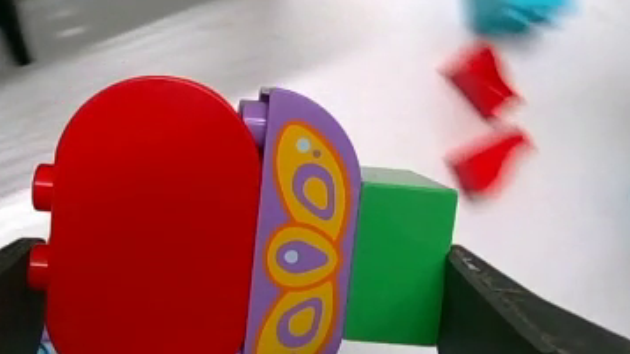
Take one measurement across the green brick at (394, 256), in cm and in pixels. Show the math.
True span: about 1.8 cm
Edges: (355, 252), (444, 263)
Span in the image = sqrt((444 - 355)^2 + (263 - 252)^2) = 90 px
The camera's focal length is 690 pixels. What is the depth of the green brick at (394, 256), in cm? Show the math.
Depth = focal length * true span / span in the image = 690 * 1.8 / 90 = 13.8 cm
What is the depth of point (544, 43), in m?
0.323
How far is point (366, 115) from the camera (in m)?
0.298
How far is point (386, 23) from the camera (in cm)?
30.4
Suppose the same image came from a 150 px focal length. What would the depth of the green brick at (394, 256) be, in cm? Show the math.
Depth = focal length * true span / span in the image = 150 * 1.8 / 90 = 3.0 cm
